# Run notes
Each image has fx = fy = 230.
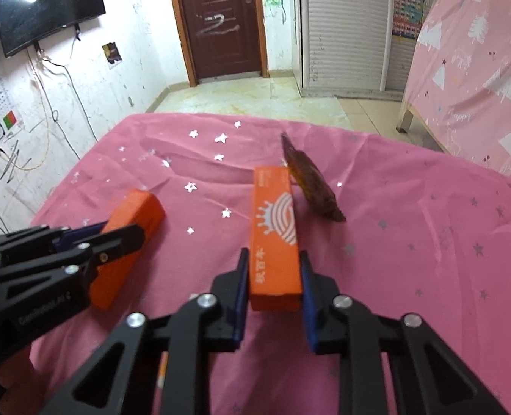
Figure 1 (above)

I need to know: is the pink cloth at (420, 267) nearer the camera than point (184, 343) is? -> no
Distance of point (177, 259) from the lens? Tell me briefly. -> That's 14.9 cm.
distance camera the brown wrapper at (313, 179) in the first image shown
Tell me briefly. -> It's 14.1 cm away.
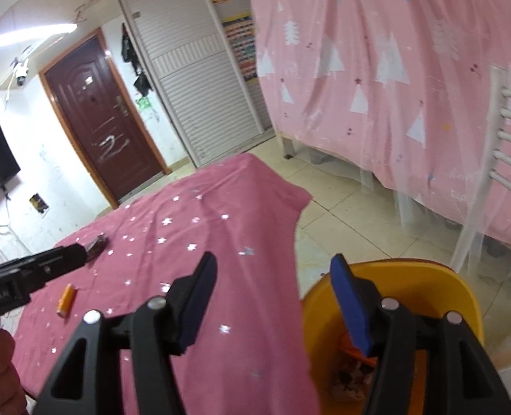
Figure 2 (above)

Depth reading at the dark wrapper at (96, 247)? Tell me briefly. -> Roughly 31.0 cm.
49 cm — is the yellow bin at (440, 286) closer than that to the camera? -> yes
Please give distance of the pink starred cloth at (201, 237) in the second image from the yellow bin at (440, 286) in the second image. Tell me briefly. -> Around 30.1 cm, point to point.
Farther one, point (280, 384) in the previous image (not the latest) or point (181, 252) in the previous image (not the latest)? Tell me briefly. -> Farther: point (181, 252) in the previous image (not the latest)
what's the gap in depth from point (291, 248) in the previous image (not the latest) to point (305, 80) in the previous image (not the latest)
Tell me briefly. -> Approximately 162.8 cm.
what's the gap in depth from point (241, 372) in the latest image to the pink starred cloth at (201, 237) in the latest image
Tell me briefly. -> Approximately 12.6 cm.
